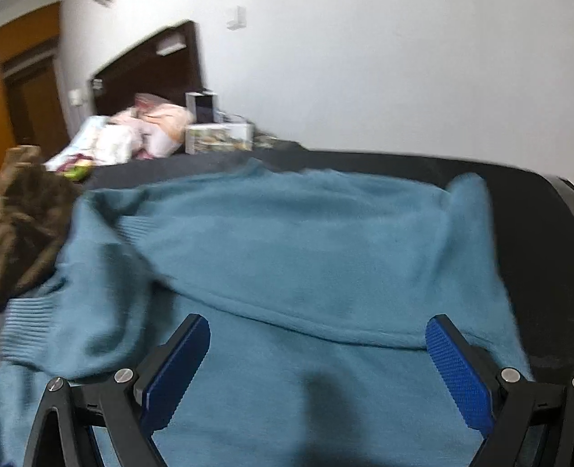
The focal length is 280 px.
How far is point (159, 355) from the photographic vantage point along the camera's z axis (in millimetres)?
79

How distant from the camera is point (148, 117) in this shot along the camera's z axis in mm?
1230

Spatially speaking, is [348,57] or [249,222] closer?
[249,222]

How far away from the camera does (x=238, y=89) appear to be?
1044 millimetres

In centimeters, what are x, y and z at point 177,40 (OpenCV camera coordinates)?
(-53.4, -89.1, 100.9)

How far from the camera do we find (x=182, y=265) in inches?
8.70

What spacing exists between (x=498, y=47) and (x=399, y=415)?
0.83m

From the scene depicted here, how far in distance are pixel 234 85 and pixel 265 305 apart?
1111 mm

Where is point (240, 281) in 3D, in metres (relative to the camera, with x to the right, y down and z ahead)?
(-0.034, 0.035, 0.198)

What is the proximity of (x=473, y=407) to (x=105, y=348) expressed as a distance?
212mm

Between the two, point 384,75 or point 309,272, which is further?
point 384,75

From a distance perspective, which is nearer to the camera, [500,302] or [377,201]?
[500,302]

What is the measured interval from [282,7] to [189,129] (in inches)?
21.77

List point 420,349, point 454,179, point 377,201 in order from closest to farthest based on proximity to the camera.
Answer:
1. point 420,349
2. point 377,201
3. point 454,179

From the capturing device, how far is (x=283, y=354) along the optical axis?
0.480 feet

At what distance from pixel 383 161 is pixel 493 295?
276mm

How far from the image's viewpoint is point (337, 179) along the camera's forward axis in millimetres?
297

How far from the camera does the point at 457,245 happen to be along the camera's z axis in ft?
0.56

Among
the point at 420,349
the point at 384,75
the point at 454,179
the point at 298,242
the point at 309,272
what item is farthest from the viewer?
the point at 384,75

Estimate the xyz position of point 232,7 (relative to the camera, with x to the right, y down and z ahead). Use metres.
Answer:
(-0.243, -0.884, 0.818)

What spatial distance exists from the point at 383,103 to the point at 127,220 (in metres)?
0.77

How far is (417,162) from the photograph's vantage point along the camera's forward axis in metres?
0.36

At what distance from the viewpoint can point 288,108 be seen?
0.96m
